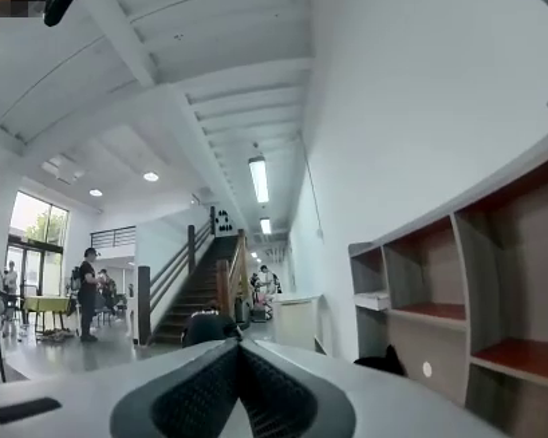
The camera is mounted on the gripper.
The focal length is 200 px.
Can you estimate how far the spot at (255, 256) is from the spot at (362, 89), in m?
That's roughly 5.090 m.
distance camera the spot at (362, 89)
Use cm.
Around 85.1 cm.
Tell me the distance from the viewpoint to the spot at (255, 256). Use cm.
It's about 557.5 cm away.
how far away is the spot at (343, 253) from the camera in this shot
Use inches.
Close to 56.7 in.
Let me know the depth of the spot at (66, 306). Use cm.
It's 238.9 cm away.
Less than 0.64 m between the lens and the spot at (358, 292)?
No
